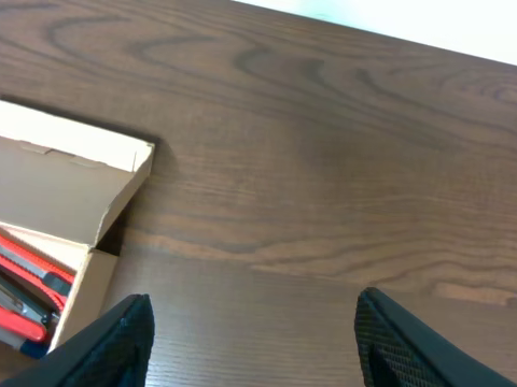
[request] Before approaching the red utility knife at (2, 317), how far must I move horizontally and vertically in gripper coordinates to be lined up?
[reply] 246 mm to the left and 182 mm down
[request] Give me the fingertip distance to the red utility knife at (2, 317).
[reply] 358 mm
